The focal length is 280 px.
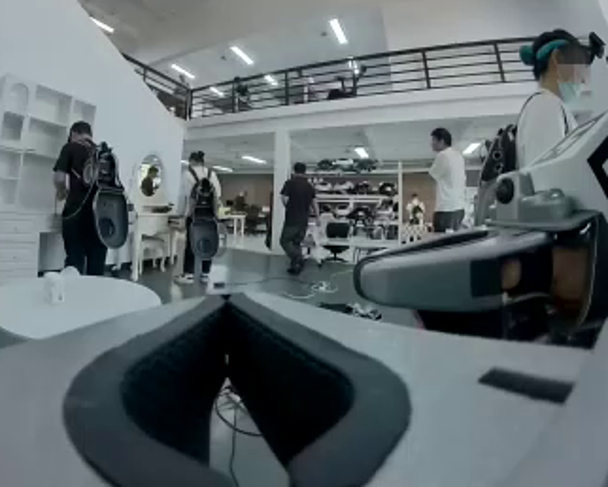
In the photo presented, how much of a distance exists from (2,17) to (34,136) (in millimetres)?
1222

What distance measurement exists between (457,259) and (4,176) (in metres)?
2.821

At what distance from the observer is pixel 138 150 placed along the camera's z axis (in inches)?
119.36

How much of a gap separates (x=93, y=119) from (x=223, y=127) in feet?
11.991

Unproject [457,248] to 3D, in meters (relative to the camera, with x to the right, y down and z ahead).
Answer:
(0.080, 0.005, 0.152)

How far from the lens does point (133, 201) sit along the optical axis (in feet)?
10.055

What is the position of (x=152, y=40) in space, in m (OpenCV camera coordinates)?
(-4.108, -5.646, 5.885)

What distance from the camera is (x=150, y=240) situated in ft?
10.858

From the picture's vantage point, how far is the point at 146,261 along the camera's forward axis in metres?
3.502

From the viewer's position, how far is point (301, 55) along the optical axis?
7215 millimetres

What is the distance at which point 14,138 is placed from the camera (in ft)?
4.894

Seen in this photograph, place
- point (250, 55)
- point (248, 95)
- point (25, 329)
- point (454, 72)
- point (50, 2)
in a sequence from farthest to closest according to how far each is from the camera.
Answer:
point (250, 55)
point (248, 95)
point (454, 72)
point (50, 2)
point (25, 329)

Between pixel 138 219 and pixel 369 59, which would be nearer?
pixel 138 219

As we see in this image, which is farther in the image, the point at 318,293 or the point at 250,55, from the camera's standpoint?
the point at 250,55

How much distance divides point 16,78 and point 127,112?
1.496m

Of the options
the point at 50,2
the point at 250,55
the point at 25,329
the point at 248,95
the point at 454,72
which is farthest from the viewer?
the point at 250,55

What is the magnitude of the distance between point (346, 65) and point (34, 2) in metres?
5.556

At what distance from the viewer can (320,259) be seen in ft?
16.328

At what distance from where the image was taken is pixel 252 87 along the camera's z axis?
5595 millimetres

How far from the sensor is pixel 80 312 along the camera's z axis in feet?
2.061

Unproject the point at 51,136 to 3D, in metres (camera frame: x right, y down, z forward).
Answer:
(-2.374, -0.895, 1.902)

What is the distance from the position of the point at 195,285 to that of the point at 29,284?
2.643 m
